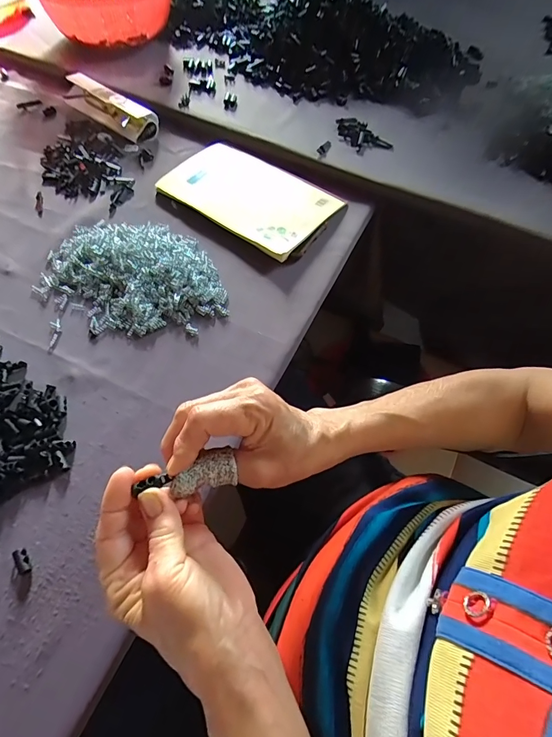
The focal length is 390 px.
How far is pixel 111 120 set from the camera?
1.849ft

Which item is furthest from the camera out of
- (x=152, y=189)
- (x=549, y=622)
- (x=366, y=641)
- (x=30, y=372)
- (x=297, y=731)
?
(x=152, y=189)

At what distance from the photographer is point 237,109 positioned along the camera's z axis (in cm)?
58.4

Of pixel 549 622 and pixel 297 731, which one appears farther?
pixel 297 731

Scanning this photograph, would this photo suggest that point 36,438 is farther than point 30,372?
No

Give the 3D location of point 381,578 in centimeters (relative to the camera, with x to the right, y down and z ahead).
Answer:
(7.6, 15.2, 28.0)

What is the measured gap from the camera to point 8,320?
0.406 metres

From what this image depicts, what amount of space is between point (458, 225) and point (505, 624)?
1.531ft

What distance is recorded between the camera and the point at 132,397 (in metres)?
0.368

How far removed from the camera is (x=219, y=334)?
407 mm

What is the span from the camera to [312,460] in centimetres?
26.5

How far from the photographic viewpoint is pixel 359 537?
324mm

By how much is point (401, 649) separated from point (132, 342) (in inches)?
13.37

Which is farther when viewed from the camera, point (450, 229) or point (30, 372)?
point (450, 229)

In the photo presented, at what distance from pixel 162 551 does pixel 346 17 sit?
0.790m

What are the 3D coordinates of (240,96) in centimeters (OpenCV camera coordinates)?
(-5.4, -41.6, 59.5)

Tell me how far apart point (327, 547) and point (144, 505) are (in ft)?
0.619

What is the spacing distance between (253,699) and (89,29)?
0.855 metres

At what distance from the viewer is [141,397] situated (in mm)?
367

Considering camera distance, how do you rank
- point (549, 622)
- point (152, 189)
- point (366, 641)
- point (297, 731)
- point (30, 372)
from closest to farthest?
point (549, 622) < point (297, 731) < point (366, 641) < point (30, 372) < point (152, 189)

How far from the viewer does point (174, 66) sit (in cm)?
63.9

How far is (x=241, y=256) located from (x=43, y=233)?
242 mm

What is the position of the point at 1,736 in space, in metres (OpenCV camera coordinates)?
(-0.177, 0.237, 0.250)
